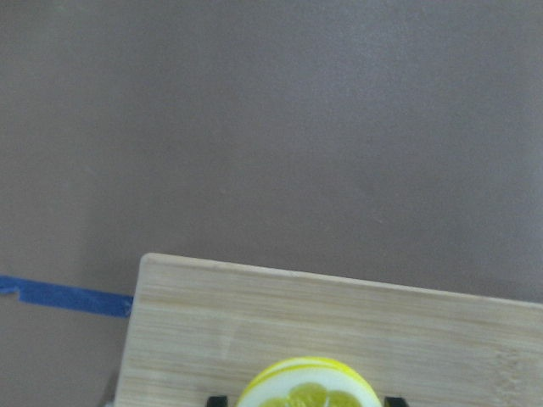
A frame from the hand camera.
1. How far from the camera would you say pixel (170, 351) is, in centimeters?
16.0 cm.
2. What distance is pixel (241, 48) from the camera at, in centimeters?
20.1 cm.
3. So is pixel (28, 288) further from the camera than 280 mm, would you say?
No.
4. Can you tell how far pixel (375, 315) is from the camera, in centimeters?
16.4 cm.
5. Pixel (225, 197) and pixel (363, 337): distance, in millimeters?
88 mm.
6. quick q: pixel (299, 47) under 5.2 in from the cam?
No.
